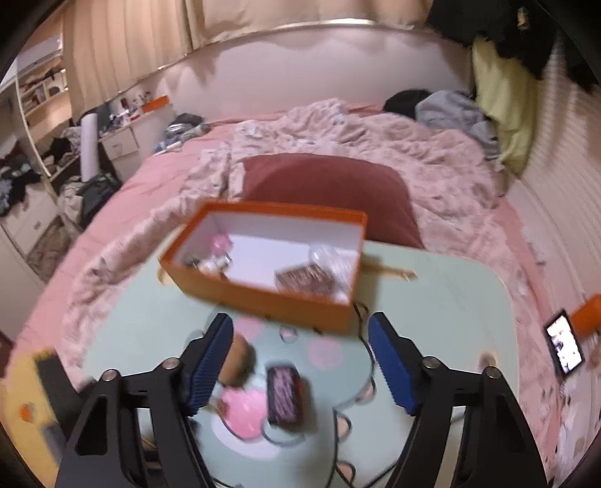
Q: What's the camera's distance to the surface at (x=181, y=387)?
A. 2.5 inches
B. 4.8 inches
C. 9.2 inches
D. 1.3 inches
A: A
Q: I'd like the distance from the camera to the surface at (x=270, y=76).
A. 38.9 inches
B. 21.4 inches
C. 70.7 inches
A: A
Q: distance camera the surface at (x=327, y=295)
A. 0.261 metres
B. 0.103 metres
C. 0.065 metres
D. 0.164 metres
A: A
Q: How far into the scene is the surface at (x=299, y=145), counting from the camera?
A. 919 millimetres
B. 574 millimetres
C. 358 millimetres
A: B
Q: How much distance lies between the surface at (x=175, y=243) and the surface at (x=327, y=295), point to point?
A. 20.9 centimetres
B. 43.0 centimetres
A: A
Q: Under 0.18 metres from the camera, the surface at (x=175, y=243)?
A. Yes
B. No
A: B
